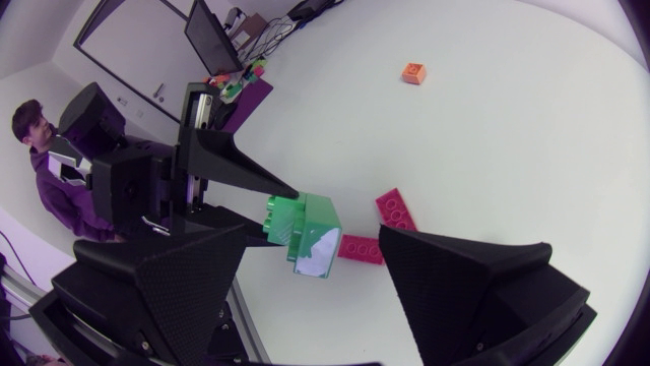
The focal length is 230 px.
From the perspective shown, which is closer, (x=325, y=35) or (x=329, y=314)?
(x=329, y=314)

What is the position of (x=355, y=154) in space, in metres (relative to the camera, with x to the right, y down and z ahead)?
(0.062, -0.027, 0.360)

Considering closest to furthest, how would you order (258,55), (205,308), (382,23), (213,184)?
(205,308) < (382,23) < (213,184) < (258,55)

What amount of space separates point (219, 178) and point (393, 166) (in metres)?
0.238

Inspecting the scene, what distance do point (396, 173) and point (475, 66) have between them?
0.234 metres

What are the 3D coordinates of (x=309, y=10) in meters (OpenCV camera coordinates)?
(-0.031, -0.687, 0.820)

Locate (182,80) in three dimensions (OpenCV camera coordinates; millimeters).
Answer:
(-1507, -1014, 2143)

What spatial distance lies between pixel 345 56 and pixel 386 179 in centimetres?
36.7

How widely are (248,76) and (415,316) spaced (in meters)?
0.937

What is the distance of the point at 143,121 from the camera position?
2.100 meters

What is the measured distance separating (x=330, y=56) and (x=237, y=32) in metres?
1.813

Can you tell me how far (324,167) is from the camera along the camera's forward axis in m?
0.388

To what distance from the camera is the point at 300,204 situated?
0.144 metres

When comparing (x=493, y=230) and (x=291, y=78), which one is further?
(x=291, y=78)

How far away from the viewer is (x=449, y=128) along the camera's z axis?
10.96 inches

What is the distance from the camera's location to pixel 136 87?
1891mm

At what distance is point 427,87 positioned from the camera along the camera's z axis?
1.086 ft

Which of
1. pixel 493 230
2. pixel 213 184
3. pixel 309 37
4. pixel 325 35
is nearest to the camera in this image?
pixel 493 230

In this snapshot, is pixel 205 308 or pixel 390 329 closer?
pixel 205 308

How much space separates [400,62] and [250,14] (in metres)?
2.165

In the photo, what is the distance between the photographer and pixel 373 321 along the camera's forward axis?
224mm

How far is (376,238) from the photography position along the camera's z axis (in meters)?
0.274

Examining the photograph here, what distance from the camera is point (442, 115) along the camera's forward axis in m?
0.294
